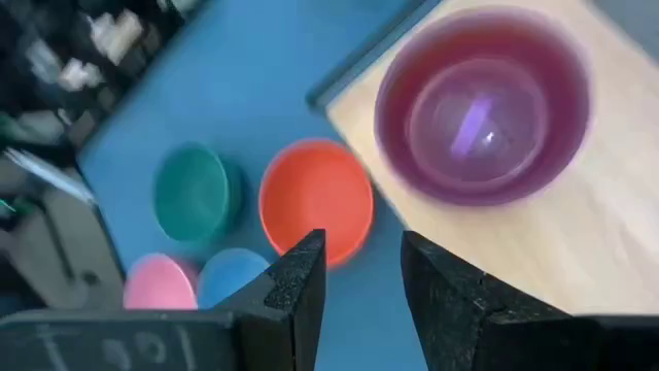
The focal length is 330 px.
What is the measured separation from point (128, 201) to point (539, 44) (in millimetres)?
714

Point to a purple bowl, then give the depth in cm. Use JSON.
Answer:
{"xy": [484, 103], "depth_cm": 23.5}

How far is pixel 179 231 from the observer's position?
51.6 cm

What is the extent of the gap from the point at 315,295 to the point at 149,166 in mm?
663

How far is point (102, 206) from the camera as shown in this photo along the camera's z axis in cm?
69.4

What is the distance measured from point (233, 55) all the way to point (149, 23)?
0.164m

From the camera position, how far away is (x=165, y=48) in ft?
2.163

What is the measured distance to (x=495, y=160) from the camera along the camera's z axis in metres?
0.225

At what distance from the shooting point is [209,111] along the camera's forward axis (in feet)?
1.938

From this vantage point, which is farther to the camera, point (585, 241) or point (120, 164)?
point (120, 164)

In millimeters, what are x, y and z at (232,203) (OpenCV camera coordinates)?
(-138, 23, 465)

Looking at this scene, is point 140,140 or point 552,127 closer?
point 552,127

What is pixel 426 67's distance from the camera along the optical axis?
23.3 cm

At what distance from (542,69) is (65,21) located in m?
0.464

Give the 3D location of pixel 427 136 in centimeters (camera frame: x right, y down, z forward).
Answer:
(7.3, -3.8, 24.7)

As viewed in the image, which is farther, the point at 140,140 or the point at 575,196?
the point at 140,140

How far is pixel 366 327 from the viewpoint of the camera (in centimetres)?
42.0

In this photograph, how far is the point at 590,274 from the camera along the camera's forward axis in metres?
0.218
